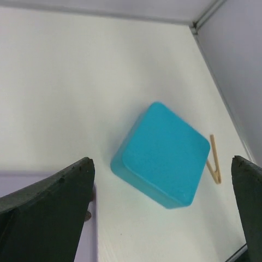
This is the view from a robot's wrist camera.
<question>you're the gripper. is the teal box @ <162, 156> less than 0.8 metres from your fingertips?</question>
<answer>yes</answer>
